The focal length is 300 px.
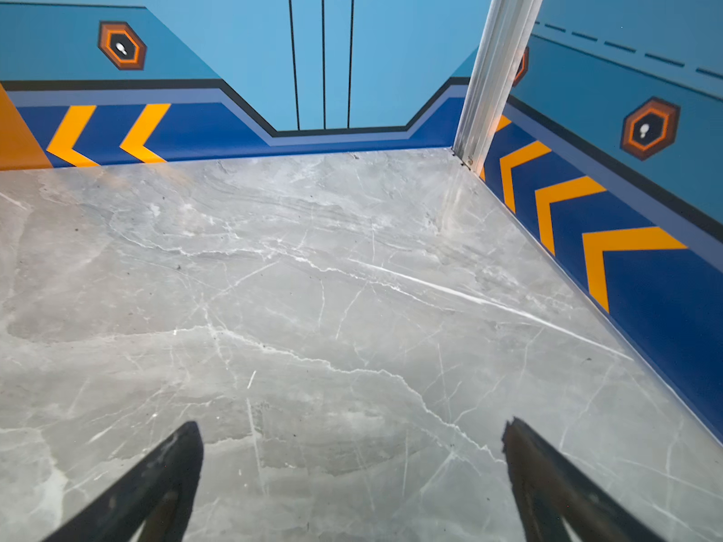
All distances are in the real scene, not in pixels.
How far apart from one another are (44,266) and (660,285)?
53.4cm

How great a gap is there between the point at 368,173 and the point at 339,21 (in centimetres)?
16.9

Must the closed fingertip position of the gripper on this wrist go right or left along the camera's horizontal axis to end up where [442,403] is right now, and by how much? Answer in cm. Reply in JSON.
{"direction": "right", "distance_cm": 5.6}

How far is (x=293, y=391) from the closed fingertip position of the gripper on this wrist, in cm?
11.4

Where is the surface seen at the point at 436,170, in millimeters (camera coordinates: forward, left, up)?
(408, -100, 127)

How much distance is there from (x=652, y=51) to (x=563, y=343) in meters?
0.24

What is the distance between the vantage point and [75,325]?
0.713 feet

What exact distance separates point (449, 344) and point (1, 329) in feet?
1.06

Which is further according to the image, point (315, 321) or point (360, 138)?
point (360, 138)

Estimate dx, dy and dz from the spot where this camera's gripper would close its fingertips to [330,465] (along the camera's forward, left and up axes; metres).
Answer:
(0.078, 0.014, -0.055)

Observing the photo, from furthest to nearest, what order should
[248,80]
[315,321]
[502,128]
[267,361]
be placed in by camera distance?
[502,128] → [248,80] → [315,321] → [267,361]

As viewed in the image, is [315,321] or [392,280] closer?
[315,321]

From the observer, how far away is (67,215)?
0.29m

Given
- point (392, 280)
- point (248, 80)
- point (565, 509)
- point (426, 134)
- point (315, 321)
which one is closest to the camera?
point (565, 509)

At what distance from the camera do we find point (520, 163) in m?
0.41

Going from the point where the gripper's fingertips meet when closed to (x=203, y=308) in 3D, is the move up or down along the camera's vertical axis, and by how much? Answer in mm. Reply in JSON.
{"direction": "up", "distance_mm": 20}

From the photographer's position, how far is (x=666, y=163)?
25.9cm

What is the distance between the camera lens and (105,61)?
1.073ft

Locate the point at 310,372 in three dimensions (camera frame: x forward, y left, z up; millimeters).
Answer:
(208, 35, -65)

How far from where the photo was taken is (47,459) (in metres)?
0.16

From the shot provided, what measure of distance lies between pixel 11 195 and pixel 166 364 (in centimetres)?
29.3

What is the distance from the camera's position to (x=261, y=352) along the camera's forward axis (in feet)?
0.71

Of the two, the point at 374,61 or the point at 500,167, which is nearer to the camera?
the point at 374,61

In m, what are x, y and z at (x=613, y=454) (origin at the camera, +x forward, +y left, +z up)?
(0.189, -0.151, -0.103)

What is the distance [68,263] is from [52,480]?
17.1 centimetres

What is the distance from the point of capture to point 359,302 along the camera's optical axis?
251mm

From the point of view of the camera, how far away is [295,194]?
347mm
